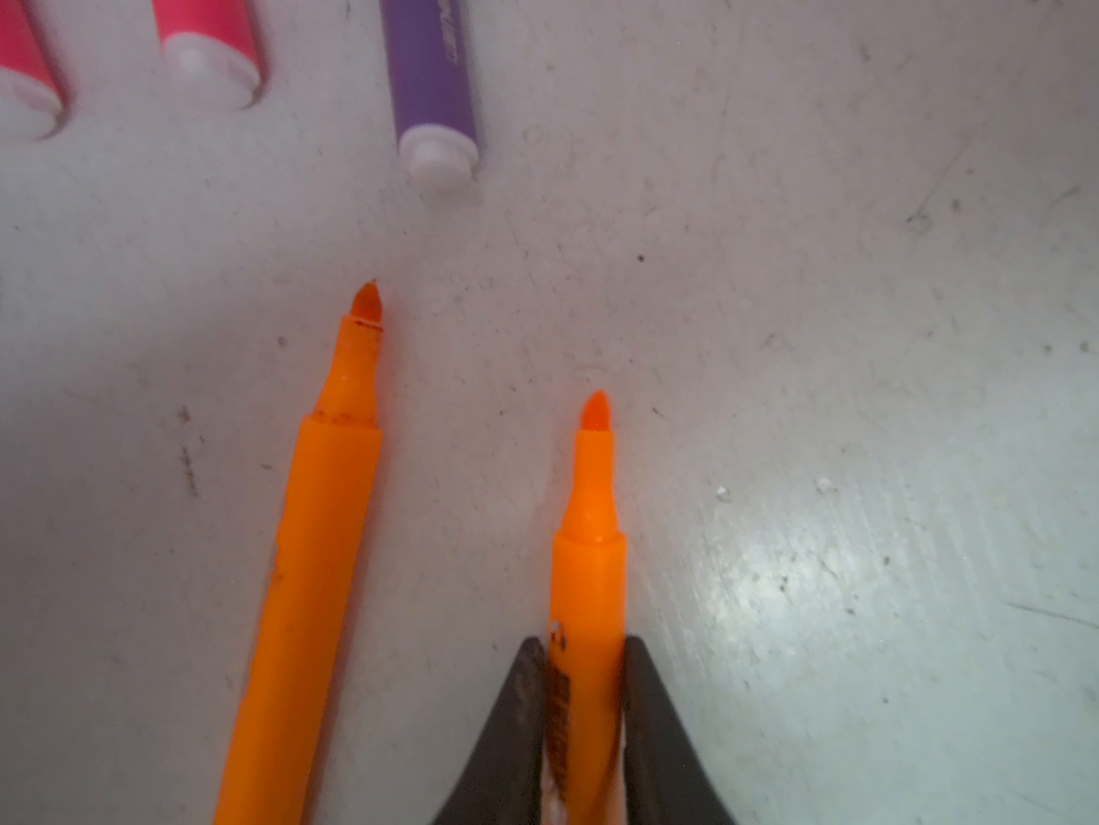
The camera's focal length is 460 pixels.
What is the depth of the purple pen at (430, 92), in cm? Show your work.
Real span ≈ 1.5 cm
Endpoints: (391, 98), (469, 88)
Span in pixels = √((469 - 391)² + (98 - 88)²) = 79 px
Depth = focal length × real span / span in pixels = 460 × 1.5 / 79 = 8.7 cm
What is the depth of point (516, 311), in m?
0.098
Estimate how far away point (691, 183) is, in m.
0.099
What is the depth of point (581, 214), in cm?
9.8
